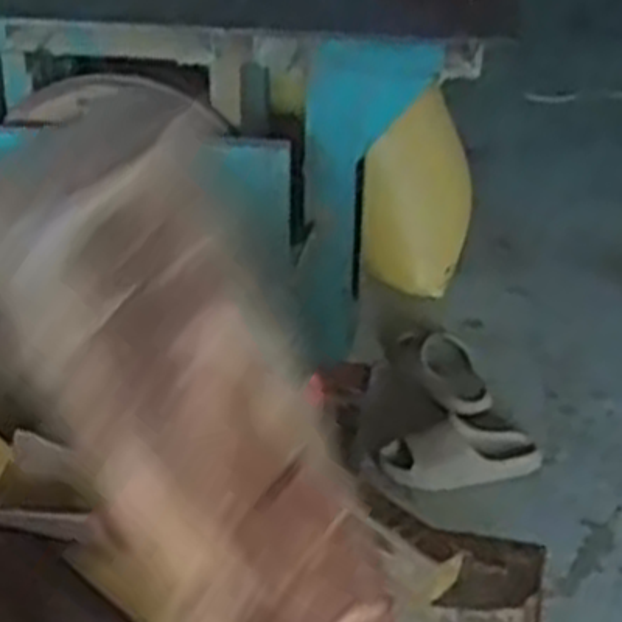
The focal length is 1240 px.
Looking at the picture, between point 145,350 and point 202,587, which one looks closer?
point 145,350

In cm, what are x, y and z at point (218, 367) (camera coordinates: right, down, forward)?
(-1.7, 1.0, 22.4)

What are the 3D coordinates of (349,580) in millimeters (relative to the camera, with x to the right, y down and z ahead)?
(8, 57, 261)

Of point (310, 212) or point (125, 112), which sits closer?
point (125, 112)

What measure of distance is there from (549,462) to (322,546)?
1.841 m

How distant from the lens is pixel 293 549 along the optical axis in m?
0.247

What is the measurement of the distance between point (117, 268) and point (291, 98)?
1.866 metres

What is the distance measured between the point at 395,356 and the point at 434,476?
0.354 metres

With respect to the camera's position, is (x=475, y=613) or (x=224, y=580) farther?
(x=475, y=613)

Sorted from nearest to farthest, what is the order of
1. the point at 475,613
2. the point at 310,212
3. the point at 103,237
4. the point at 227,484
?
the point at 103,237 → the point at 227,484 → the point at 475,613 → the point at 310,212

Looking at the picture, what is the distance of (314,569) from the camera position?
9.94 inches

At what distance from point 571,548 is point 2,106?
1121mm

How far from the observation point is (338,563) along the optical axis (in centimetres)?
25.8

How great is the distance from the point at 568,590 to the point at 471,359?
514mm

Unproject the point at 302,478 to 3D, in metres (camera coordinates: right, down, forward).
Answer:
(-0.002, 0.033, 0.243)

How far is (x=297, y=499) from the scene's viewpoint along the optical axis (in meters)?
0.245

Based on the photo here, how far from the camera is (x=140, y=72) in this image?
196.5 cm

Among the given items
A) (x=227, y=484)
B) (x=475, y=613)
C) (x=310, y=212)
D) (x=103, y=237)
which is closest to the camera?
(x=103, y=237)

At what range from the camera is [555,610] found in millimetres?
1719

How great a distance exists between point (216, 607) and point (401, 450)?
1747 mm

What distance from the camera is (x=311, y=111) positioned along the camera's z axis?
1.909 metres

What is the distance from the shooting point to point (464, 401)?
7.058ft

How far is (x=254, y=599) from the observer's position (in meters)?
0.244
